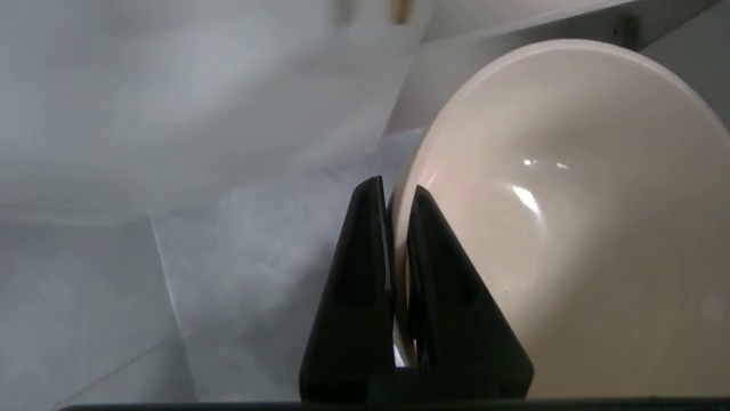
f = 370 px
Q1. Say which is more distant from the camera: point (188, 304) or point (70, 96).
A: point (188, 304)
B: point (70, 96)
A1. A

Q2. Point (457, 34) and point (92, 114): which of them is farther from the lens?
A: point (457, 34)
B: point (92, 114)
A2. A

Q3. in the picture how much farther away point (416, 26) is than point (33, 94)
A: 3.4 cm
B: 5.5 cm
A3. B

